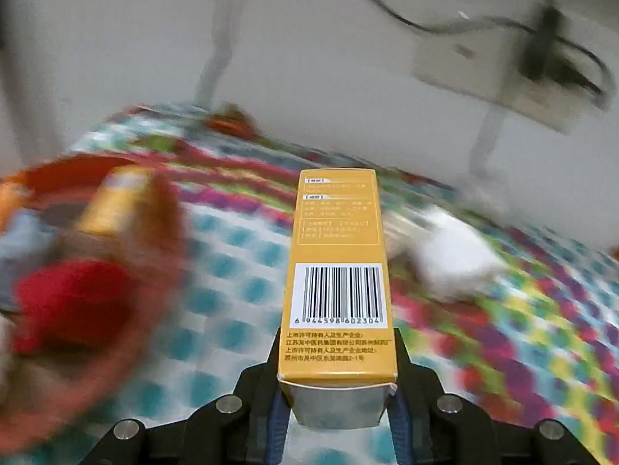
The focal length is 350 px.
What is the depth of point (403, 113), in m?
0.354
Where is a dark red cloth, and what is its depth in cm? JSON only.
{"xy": [74, 303], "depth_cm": 15.1}
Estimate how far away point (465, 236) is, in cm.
25.2
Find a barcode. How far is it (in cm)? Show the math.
Position in the image: (333, 295)
Edges: (292, 295), (384, 296)
Span in the image = √((384 − 292)² + (296 − 295)²) = 92 px
Real span ≈ 2.6 cm
Distance from the camera = focal length × real span / span in the image = 350 × 2.6 / 92 = 9.9 cm
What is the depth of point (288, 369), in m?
0.082
